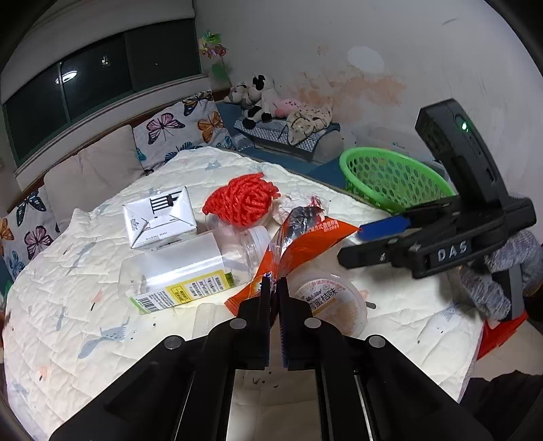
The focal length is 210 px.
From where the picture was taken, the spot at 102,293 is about 20.1 centimeters away.
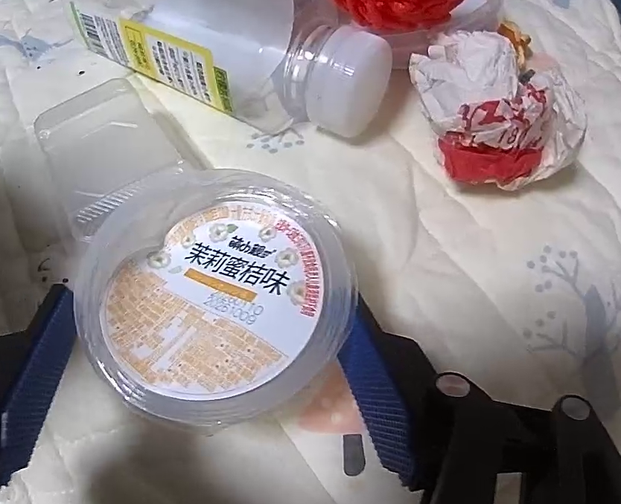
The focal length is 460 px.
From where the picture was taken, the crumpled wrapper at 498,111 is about 12.1 centimeters away.
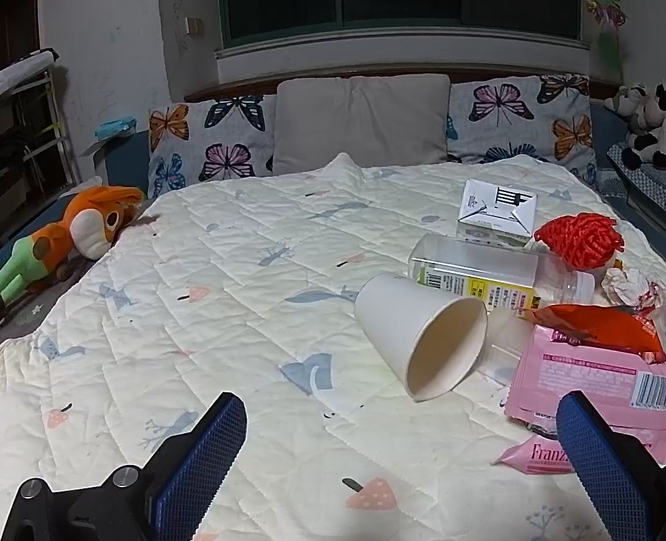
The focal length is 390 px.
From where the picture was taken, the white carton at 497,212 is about 29.5 centimeters away.
